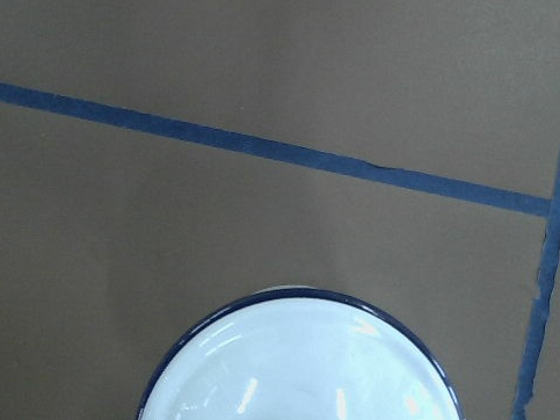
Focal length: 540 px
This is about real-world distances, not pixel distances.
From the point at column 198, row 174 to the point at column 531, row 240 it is 17.6 centimeters.
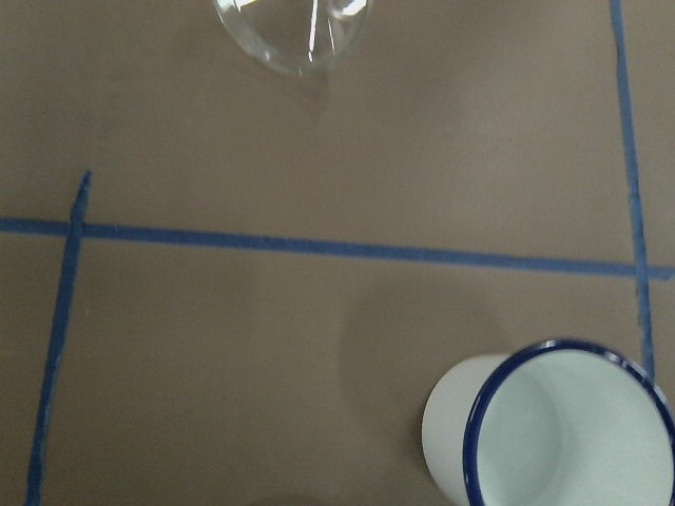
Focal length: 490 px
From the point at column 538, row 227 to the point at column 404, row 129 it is 12.1 centimeters.
